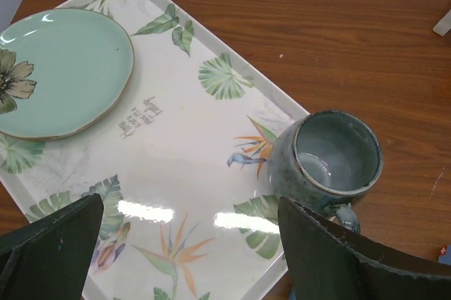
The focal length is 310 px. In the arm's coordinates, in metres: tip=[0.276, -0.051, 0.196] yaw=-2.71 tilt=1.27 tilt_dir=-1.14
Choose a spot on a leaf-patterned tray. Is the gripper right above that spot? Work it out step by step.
Leaf-patterned tray: pixel (187, 257)
Where the gripper would land: (197, 251)
Error right in the image ~ -0.009 m
Error up in the image ~ -0.006 m
Image right, in the arm's axes = (cos(yaw), sin(yaw)) = (cos(-2.71), sin(-2.71)) = (-0.908, -0.418)
Image up, in the arm's axes = (-sin(yaw), cos(yaw)) = (0.418, -0.908)
Move = error right * image right + error up * image up = -0.009 * (-0.908, -0.418) + (-0.006) * (0.418, -0.908) = (0.006, 0.009) m
New position = tip + move = (0.276, -0.051) + (0.006, 0.009) = (0.282, -0.042) m
Distance to move = sqrt(0.006**2 + 0.009**2) = 0.011 m
Lined up (within 0.02 m)? 0.011 < 0.02, so yes
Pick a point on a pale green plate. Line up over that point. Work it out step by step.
Pale green plate: pixel (54, 73)
Where the gripper would land: (197, 251)
Error right in the image ~ -0.182 m
Error up in the image ~ 0.215 m
Image right, in the arm's axes = (cos(yaw), sin(yaw)) = (cos(-2.71), sin(-2.71)) = (-0.908, -0.418)
Image up, in the arm's axes = (-sin(yaw), cos(yaw)) = (0.418, -0.908)
Move = error right * image right + error up * image up = -0.182 * (-0.908, -0.418) + 0.215 * (0.418, -0.908) = (0.255, -0.119) m
New position = tip + move = (0.276, -0.051) + (0.255, -0.119) = (0.531, -0.170) m
Distance to move = sqrt(0.255**2 + (-0.119)**2) = 0.281 m
Lined up to begin with (within 0.02 m)? 0.281 >= 0.02, so no
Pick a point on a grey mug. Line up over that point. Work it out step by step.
Grey mug: pixel (324, 162)
Where the gripper would land: (197, 251)
Error right in the image ~ 0.141 m
Error up in the image ~ 0.091 m
Image right, in the arm's axes = (cos(yaw), sin(yaw)) = (cos(-2.71), sin(-2.71)) = (-0.908, -0.418)
Image up, in the arm's axes = (-sin(yaw), cos(yaw)) = (0.418, -0.908)
Move = error right * image right + error up * image up = 0.141 * (-0.908, -0.418) + 0.091 * (0.418, -0.908) = (-0.090, -0.142) m
New position = tip + move = (0.276, -0.051) + (-0.090, -0.142) = (0.186, -0.193) m
Distance to move = sqrt((-0.090)**2 + (-0.142)**2) = 0.168 m
Lined up to begin with (within 0.02 m)? 0.168 >= 0.02, so no
